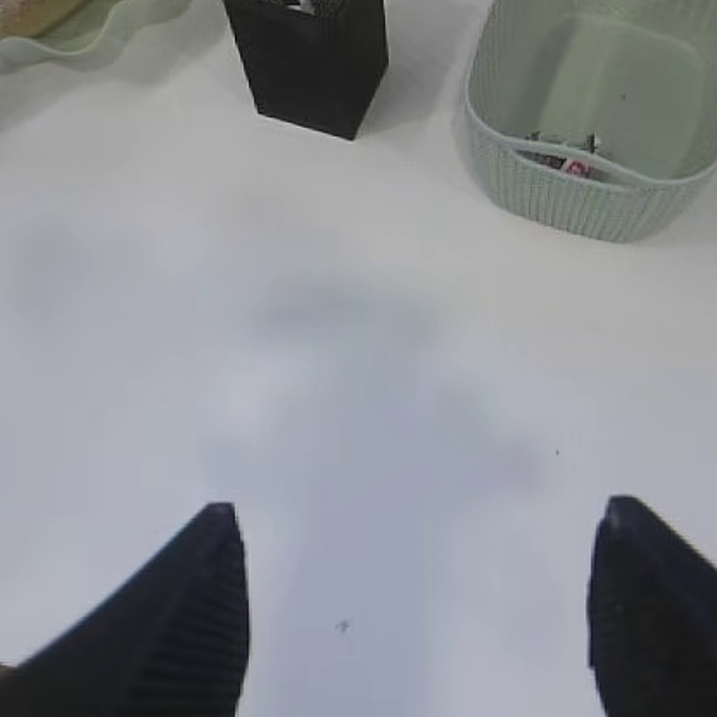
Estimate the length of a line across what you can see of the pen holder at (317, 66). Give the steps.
Physical size ≈ 9.5 cm
Edges: (243, 58), (385, 47)
Size in pixels = √((385 - 243)² + (58 - 47)²) = 142 px
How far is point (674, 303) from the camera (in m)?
0.519
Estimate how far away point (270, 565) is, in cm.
46.0
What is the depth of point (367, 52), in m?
0.543
